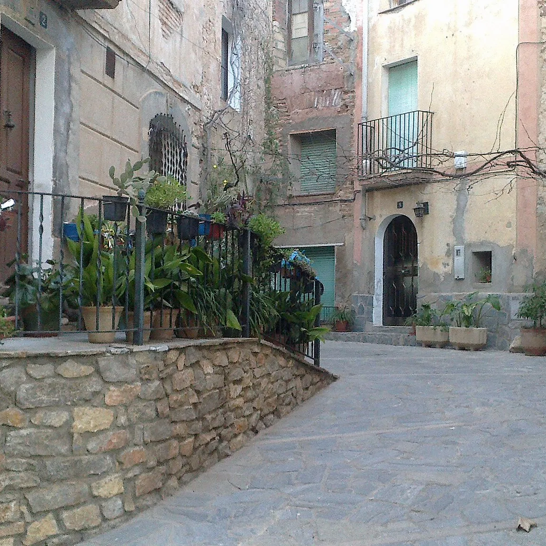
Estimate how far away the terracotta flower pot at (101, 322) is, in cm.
474.2
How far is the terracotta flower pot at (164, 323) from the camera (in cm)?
514.8
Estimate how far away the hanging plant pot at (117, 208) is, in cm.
461.3
